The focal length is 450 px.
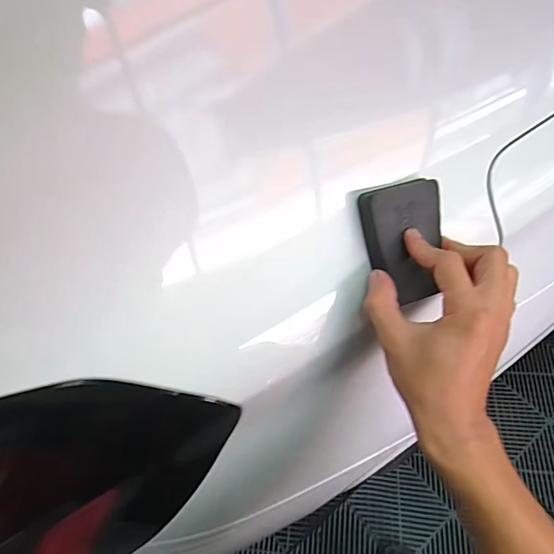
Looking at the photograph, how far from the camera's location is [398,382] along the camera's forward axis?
0.976ft

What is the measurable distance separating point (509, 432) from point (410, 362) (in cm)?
121.2

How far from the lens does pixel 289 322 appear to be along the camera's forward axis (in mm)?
401

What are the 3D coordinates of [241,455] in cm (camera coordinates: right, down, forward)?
(-3.0, 15.1, 38.3)

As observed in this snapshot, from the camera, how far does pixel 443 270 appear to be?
291 millimetres

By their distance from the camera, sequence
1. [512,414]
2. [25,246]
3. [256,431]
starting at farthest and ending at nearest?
[512,414] > [25,246] > [256,431]

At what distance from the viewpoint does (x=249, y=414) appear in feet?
1.152

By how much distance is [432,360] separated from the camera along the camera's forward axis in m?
0.281

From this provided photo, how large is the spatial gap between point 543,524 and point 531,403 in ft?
3.854

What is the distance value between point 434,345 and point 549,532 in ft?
0.423

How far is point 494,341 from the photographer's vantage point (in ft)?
0.929

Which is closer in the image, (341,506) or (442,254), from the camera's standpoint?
(442,254)

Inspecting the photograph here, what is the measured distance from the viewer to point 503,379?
1.325 m

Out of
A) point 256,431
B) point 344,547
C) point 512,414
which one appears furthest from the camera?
point 512,414

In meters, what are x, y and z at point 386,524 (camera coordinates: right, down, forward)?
(0.270, 0.611, 1.116)

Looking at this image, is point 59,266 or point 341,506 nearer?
point 59,266

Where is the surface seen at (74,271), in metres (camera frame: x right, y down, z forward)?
(-0.225, -0.006, 0.503)

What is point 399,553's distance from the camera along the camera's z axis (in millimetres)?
1081

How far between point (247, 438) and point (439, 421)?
0.159 m

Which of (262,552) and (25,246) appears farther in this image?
(262,552)

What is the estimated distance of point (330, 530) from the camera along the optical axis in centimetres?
113.9

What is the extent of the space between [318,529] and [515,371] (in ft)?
2.334

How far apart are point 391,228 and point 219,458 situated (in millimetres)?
229
